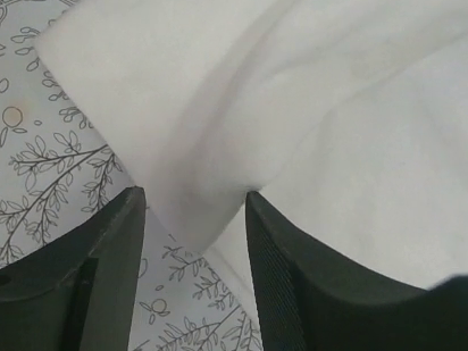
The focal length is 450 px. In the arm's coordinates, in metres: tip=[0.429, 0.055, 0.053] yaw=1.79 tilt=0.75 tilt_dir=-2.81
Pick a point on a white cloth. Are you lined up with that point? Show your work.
White cloth: at (329, 44)
Going straight down, the gripper lands at: (197, 187)
Offset right in the picture ≈ 0.047 m
Offset up in the picture ≈ 0.053 m
Picture right, in the arm's axes = (cos(yaw), sin(yaw)) = (cos(1.79), sin(1.79)) = (-0.217, 0.976)
Picture up, in the arm's axes = (-sin(yaw), cos(yaw)) = (-0.976, -0.217)
Move = offset right × picture right + offset up × picture up = 0.047 × (-0.217, 0.976) + 0.053 × (-0.976, -0.217) = (-0.062, 0.034) m
Target = tip + move = (0.429, 0.055) + (-0.062, 0.034) = (0.367, 0.089) m
Length of the move = √((-0.062)² + 0.034²) = 0.071 m
Lined up (within 0.02 m)? 0.071 ≥ 0.02, so no
